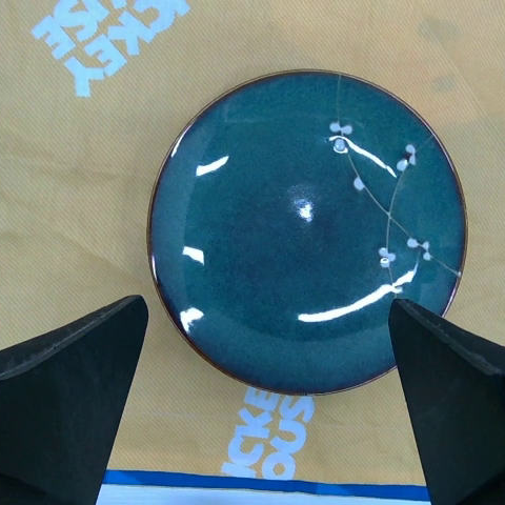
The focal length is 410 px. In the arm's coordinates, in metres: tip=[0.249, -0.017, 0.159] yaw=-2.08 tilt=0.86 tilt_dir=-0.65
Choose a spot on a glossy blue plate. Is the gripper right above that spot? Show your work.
Glossy blue plate: at (304, 227)
Where the gripper would land: (244, 276)
Gap right in the image ≈ 0.043 m
Gap up in the image ≈ 0.034 m
Image right, in the arm's axes = (cos(yaw), sin(yaw)) = (cos(-2.08), sin(-2.08)) = (-0.487, -0.873)
Image up, in the arm's axes = (-sin(yaw), cos(yaw)) = (0.873, -0.487)
Move = gap right × image right + gap up × image up = 0.043 × (-0.487, -0.873) + 0.034 × (0.873, -0.487) = (0.009, -0.054) m
Target = tip + move = (0.249, -0.017) + (0.009, -0.054) = (0.258, -0.071) m
Distance to move = √(0.009² + (-0.054)²) = 0.055 m
Lined up (within 0.02 m)? 0.055 ≥ 0.02, so no
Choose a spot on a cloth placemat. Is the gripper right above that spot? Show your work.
Cloth placemat: at (45, 189)
Where the gripper would land: (244, 276)
Gap right in the image ≈ -0.129 m
Gap up in the image ≈ 0.057 m
Image right, in the arm's axes = (cos(yaw), sin(yaw)) = (cos(-2.08), sin(-2.08)) = (-0.487, -0.873)
Image up, in the arm's axes = (-sin(yaw), cos(yaw)) = (0.873, -0.487)
Move = gap right × image right + gap up × image up = -0.129 × (-0.487, -0.873) + 0.057 × (0.873, -0.487) = (0.113, 0.085) m
Target = tip + move = (0.249, -0.017) + (0.113, 0.085) = (0.362, 0.068) m
Distance to move = √(0.113² + 0.085²) = 0.141 m
Lined up (within 0.02 m)? 0.141 ≥ 0.02, so no
